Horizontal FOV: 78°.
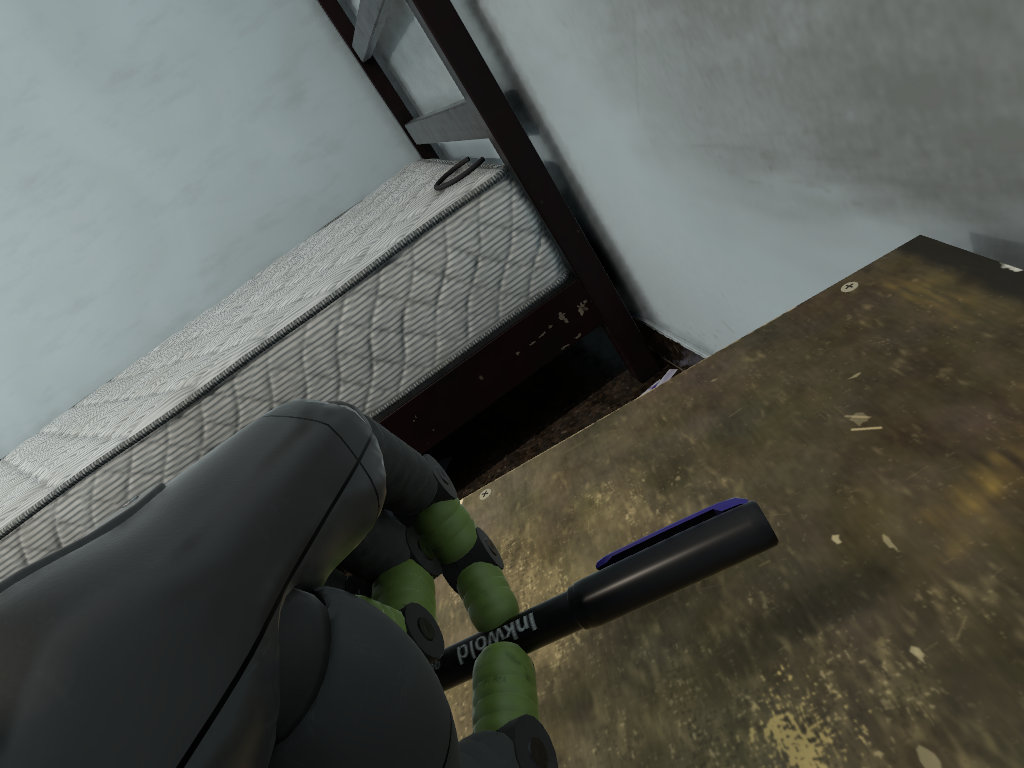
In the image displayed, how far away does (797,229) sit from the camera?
18.57 inches

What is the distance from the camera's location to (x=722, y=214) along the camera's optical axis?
1.836 ft

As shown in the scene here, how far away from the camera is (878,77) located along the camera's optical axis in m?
0.32

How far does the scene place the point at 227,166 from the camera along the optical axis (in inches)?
64.15

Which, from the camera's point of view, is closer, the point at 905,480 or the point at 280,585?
the point at 280,585

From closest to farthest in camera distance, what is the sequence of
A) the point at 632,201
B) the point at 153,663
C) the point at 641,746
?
the point at 153,663 → the point at 641,746 → the point at 632,201

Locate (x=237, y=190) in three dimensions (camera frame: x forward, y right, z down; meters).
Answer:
(1.654, -0.721, -0.508)

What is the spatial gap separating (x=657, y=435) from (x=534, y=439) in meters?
0.74

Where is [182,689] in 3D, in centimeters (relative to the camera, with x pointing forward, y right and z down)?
(6.9, -3.6, 3.4)

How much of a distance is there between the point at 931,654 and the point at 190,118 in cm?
182.8

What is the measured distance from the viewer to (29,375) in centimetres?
167.4

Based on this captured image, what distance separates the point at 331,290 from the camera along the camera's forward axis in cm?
86.0

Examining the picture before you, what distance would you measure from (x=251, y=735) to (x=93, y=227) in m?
1.89

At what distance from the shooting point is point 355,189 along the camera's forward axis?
1.73m

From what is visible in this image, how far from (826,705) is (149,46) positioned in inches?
73.29

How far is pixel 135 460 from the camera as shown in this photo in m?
0.84

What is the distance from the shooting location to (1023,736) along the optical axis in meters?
0.15

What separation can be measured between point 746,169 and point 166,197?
159.0 centimetres

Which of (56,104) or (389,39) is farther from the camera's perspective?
(56,104)

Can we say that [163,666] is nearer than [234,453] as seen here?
Yes

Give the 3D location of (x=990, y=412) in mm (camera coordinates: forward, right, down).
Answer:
(228, 173, 10)

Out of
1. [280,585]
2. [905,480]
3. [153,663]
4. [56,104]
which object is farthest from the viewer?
[56,104]
